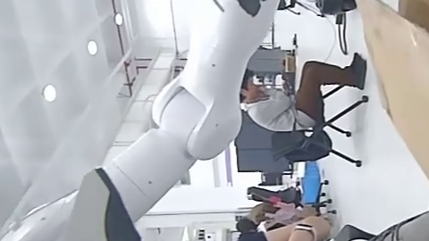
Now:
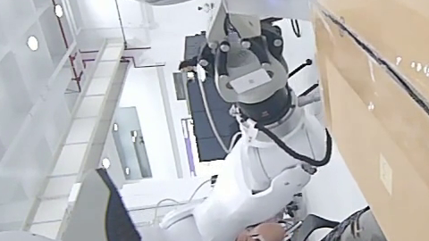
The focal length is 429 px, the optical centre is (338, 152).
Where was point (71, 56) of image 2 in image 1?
[126, 63]
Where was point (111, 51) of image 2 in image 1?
[163, 60]
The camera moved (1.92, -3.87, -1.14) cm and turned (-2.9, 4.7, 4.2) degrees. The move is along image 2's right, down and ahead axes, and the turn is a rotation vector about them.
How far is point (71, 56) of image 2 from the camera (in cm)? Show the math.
In image 1: (126, 63)
Lens distortion: small
Corrected for the turn = (126, 63) rotated by (2.9, -4.7, -4.2) degrees = (70, 53)
Parallax in y = 53 - 56 = -3 px, too small to triangulate
Depth: about 614.7 cm
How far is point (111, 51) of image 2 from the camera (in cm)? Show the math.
In image 1: (163, 60)
Lens distortion: small
Corrected for the turn = (163, 60) rotated by (2.9, -4.7, -4.2) degrees = (111, 48)
Parallax in y = 48 - 51 = -3 px, too small to triangulate
Depth: about 621.2 cm
